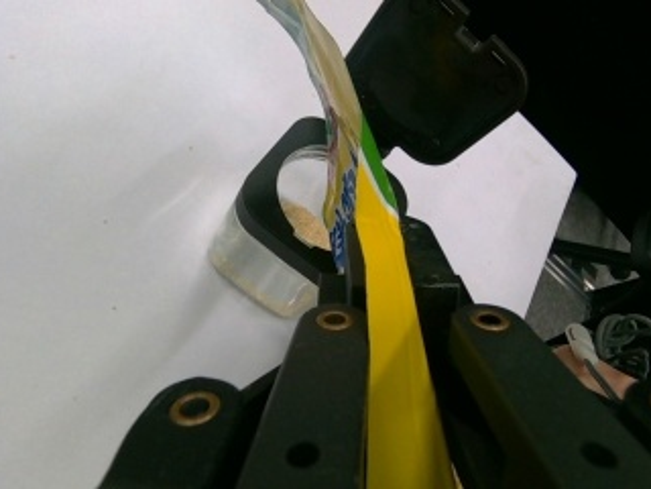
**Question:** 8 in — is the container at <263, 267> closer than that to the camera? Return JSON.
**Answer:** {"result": false}

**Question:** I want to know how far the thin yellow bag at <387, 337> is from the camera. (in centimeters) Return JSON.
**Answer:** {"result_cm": 7.7}

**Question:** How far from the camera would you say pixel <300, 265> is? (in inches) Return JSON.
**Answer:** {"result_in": 7.9}

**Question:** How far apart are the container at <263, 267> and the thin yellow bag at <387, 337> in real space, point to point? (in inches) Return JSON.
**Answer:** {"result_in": 7.9}

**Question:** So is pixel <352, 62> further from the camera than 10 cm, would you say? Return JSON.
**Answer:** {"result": true}

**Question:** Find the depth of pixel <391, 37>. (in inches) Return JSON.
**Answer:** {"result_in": 7.6}

